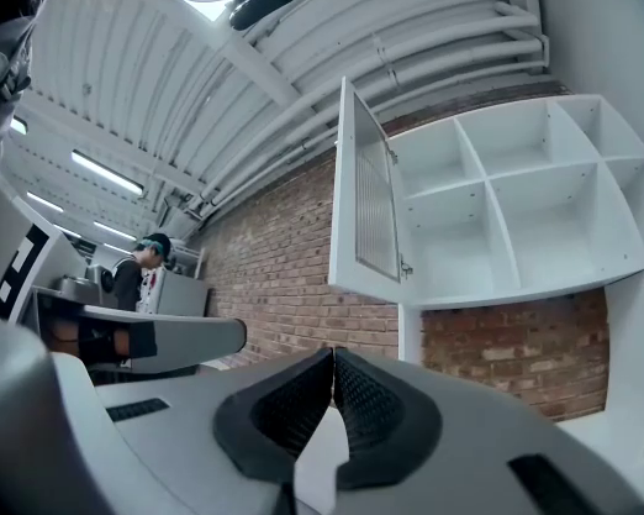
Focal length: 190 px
Relative to the camera, the spot at [258, 347] is deeper than the spot at [336, 210] by 37.0 inches.
The spot at [202, 164] and the cabinet door at [365, 187] differ in depth, and the closer of them is the cabinet door at [365, 187].
Out of the spot at [278, 154] and the spot at [402, 242], the one further from the camera is the spot at [278, 154].
The spot at [457, 252] appears at a camera distance of 23.3 inches.
